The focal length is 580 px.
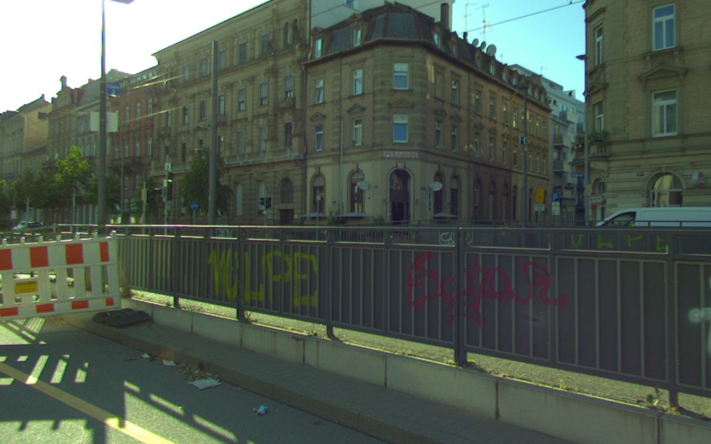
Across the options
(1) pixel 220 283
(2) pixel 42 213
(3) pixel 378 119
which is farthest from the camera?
(2) pixel 42 213

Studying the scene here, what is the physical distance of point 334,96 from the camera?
4104cm

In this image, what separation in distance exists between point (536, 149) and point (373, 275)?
55046 mm

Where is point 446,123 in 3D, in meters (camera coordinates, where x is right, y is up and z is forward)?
(6.56, 6.91, 41.21)

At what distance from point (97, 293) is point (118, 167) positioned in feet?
203

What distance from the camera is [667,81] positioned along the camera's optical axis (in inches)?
994

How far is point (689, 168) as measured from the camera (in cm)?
2455

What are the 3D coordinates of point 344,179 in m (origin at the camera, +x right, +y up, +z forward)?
(-0.79, 2.90, 40.39)

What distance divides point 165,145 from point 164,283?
185 feet

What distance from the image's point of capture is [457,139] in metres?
42.6

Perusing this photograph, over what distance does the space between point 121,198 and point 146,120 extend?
9930 mm

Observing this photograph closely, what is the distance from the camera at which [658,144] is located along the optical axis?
83.7 ft

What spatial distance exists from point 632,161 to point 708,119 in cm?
348

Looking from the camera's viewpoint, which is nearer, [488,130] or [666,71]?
[666,71]

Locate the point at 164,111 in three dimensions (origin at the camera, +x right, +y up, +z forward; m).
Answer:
(-19.97, 11.25, 60.55)

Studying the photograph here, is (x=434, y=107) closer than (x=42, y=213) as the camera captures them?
Yes

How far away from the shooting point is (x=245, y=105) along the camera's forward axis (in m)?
49.7

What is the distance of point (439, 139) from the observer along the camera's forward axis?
4080 cm

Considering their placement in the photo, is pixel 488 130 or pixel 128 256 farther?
pixel 488 130

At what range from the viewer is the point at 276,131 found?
1824 inches

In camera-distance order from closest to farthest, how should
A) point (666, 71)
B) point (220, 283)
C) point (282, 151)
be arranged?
point (220, 283), point (666, 71), point (282, 151)

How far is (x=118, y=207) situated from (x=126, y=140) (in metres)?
9.82

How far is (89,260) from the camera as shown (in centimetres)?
742
